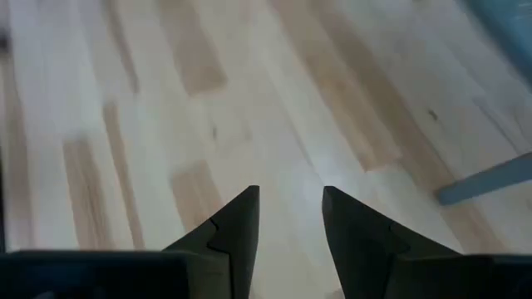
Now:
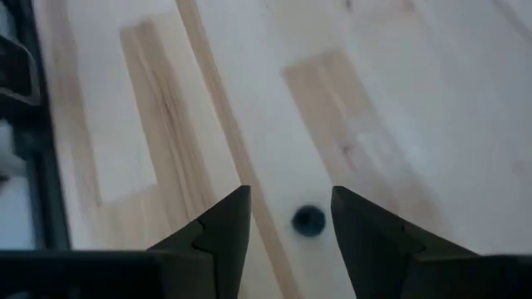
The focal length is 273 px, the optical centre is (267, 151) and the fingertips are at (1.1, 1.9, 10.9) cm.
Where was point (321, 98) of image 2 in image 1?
[190, 196]
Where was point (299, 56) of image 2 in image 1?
[180, 165]
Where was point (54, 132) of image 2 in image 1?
[4, 216]
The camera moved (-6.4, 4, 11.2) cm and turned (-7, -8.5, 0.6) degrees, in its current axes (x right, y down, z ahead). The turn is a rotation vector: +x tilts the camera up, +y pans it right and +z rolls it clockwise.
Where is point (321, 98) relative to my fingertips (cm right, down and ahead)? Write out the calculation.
In image 1: (190, 196)
Lens distortion: small
Without the rotation = (190, 196) rotated by (7, 8.5, -0.6) degrees = (233, 162)
Parallax in x = 233 − 321 = -88 px
Pixels from centre = 233 − 267 = -34 px
Depth = (focal length × move right − pixels from centre × move ahead) ÷ parallax = (273 × (-6.4) − (-34) × 11.2) ÷ (-88) = (-1747.2 − (-380.8)) ÷ (-88) = -1366.4 ÷ (-88) = 15.5 cm
Right of the camera = (x − centre x) × depth ÷ focal length = (321 − 267) × 15.5 ÷ 273 = 3.1 cm
Down from the camera = (y − centre y) × depth ÷ focal length = (98 − 151) × 15.5 ÷ 273 = -3.0 cm
From the fingertips = (right, down, depth) − fingertips = (3.1, -3.0, 15.5) − (1.1, 1.9, 10.9) = (2.0, -4.9, 4.6) cm
Would closing now pinch that exact spot? no
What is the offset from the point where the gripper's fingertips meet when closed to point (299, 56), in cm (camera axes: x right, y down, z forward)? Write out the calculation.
In image 1: (180, 165)
Lens distortion: small
Without the rotation = (180, 165) rotated by (7, 8.5, -0.6) degrees = (223, 132)
Parallax in x = 223 − 299 = -76 px
Pixels from centre = 223 − 267 = -44 px
Depth = (focal length × move right − pixels from centre × move ahead) ÷ parallax = (273 × (-6.4) − (-44) × 11.2) ÷ (-76) = (-1747.2 − (-492.8)) ÷ (-76) = -1254.4 ÷ (-76) = 16.5 cm
Right of the camera = (x − centre x) × depth ÷ focal length = (299 − 267) × 16.5 ÷ 273 = 1.9 cm
Down from the camera = (y − centre y) × depth ÷ focal length = (56 − 151) × 16.5 ÷ 273 = -5.7 cm
From the fingertips = (right, down, depth) − fingertips = (1.9, -5.7, 16.5) − (1.1, 1.9, 10.9) = (0.8, -7.6, 5.6) cm
Would closing now pinch that exact spot? no
